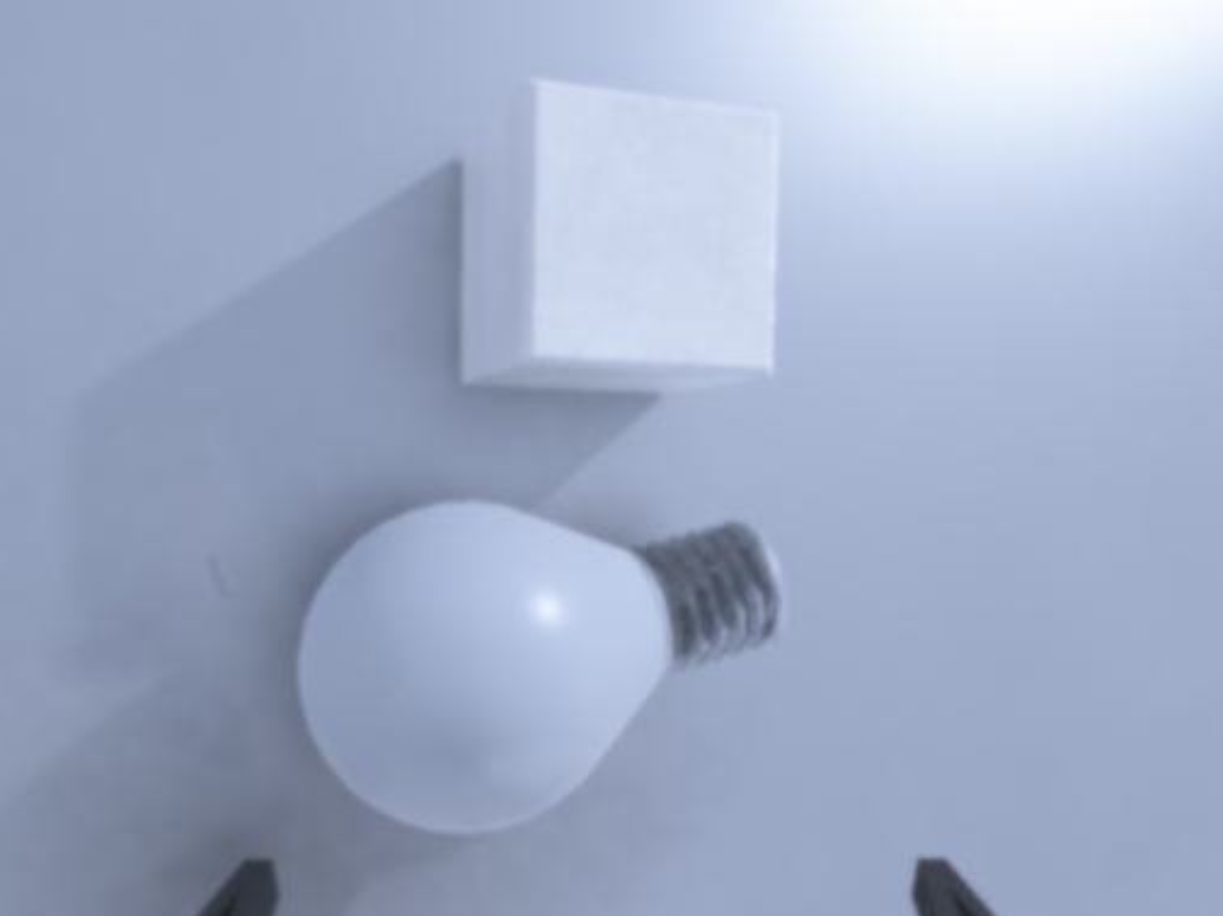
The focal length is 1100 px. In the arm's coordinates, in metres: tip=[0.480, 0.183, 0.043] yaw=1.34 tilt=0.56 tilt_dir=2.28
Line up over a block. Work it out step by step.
Block: pixel (618, 243)
Going straight down, the gripper lands at: (532, 817)
Gap right in the image ≈ 0.001 m
Gap up in the image ≈ 0.073 m
Image right, in the arm's axes = (cos(yaw), sin(yaw)) = (cos(1.34), sin(1.34)) = (0.229, 0.973)
Image up, in the arm's axes = (-sin(yaw), cos(yaw)) = (-0.973, 0.229)
Move = gap right * image right + gap up * image up = 0.001 * (0.229, 0.973) + 0.073 * (-0.973, 0.229) = (-0.071, 0.018) m
Goal = tip + move = (0.480, 0.183) + (-0.071, 0.018) = (0.409, 0.201) m
Distance to move = sqrt((-0.071)^2 + 0.018^2) = 0.073 m
Lined up already (within 0.02 m)? 0.073 >= 0.02, so no
